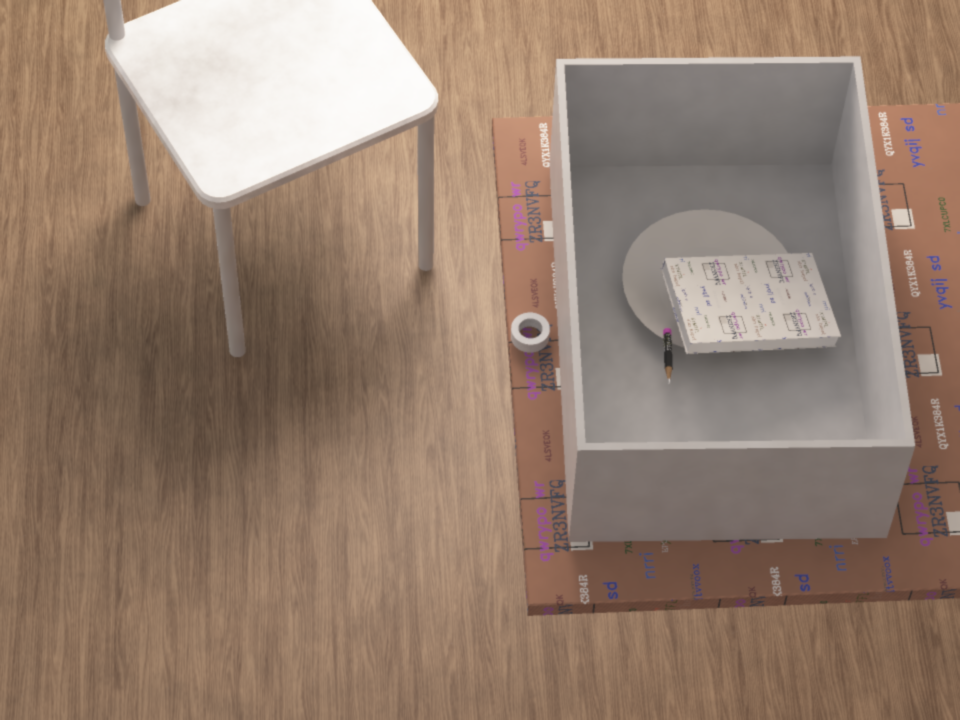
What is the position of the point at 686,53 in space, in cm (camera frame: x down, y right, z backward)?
(-58.7, 39.6, -482.0)

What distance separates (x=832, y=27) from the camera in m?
4.863

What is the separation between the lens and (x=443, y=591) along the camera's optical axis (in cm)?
416.9

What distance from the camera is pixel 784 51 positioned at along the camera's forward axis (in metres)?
4.827

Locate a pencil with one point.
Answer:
[668,352]

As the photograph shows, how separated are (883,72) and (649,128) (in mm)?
1517

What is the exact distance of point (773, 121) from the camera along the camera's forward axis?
3399 millimetres

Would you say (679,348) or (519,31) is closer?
(679,348)

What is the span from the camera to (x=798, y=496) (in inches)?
120.76

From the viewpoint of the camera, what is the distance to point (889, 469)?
3019mm

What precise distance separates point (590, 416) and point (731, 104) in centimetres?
47.3

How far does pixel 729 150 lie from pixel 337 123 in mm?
892

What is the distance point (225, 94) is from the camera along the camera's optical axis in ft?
13.625

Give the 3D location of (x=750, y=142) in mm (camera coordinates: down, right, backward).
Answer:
(-297, 369, -3436)

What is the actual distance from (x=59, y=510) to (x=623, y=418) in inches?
53.13

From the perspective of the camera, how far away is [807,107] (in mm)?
3376

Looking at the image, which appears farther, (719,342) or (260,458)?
(260,458)

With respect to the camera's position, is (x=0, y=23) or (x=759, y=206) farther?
(x=0, y=23)
